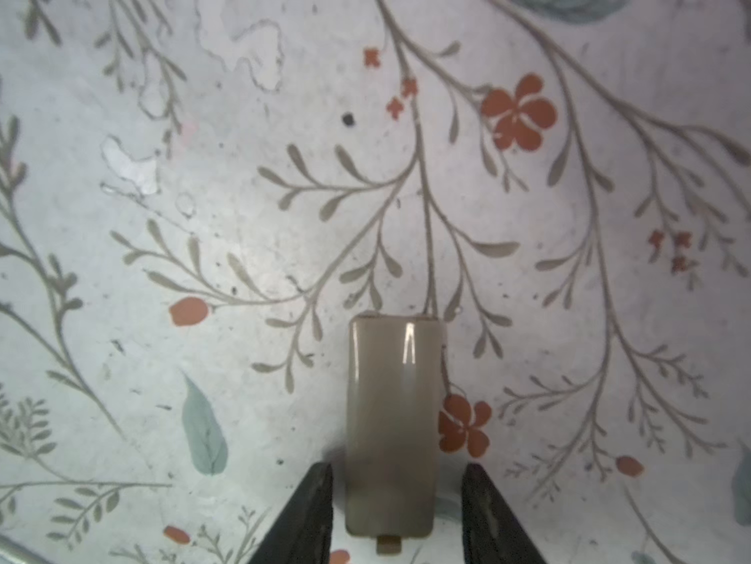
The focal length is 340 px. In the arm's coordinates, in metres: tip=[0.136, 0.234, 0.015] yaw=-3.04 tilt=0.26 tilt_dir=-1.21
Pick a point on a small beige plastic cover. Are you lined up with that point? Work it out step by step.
Small beige plastic cover: pixel (393, 411)
Spot straight below the gripper: (392, 483)
Offset right in the image ~ 0.000 m
Offset up in the image ~ 0.024 m
Image right, in the arm's axes = (cos(yaw), sin(yaw)) = (cos(-3.04), sin(-3.04)) = (-0.995, -0.101)
Image up, in the arm's axes = (-sin(yaw), cos(yaw)) = (0.101, -0.995)
Move = offset right * image right + offset up * image up = 0.000 * (-0.995, -0.101) + 0.024 * (0.101, -0.995) = (0.002, -0.024) m
Goal = tip + move = (0.136, 0.234) + (0.002, -0.024) = (0.138, 0.210) m
Length of the move = sqrt(0.002**2 + (-0.024)**2) = 0.024 m
Lined up (within 0.02 m)? 0.024 >= 0.02, so no
